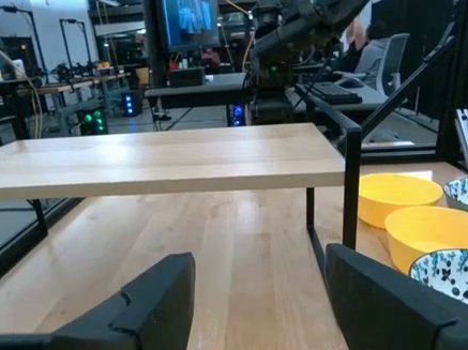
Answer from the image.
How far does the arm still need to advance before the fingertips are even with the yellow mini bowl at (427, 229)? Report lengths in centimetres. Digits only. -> 29.1
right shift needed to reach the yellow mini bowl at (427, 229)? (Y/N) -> Y
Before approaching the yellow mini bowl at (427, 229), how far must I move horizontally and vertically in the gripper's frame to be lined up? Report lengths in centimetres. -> right: 24.0, down: 12.8
